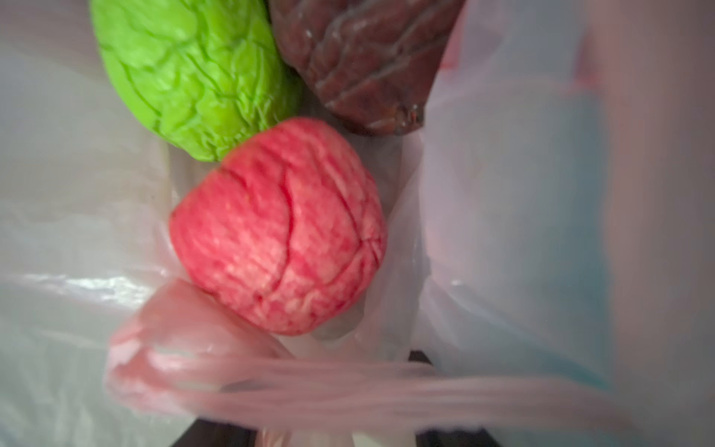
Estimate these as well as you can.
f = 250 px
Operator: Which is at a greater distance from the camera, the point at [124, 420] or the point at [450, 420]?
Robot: point at [124, 420]
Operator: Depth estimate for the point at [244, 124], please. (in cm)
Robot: 9.5
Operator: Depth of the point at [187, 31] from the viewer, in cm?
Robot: 7.9
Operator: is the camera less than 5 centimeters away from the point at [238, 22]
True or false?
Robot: False.
